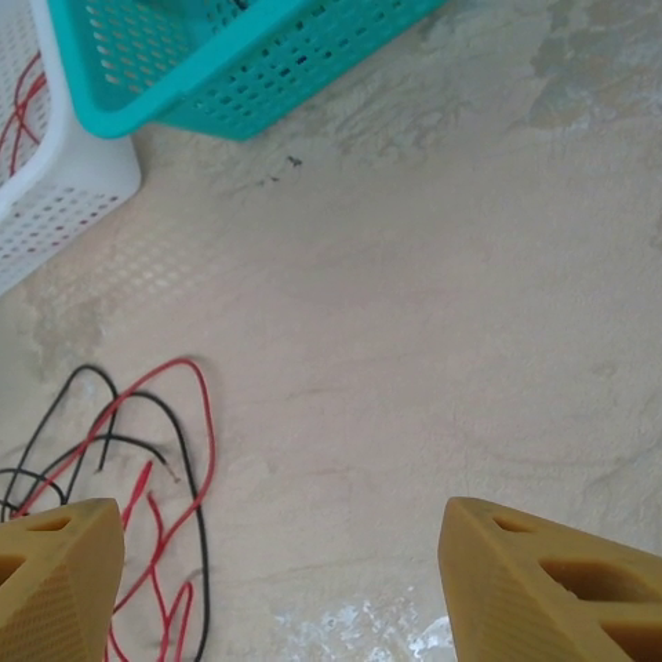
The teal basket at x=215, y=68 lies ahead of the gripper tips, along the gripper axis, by 0.192 metres.
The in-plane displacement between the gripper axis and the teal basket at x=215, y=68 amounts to 0.030 metres left and 0.067 metres up.
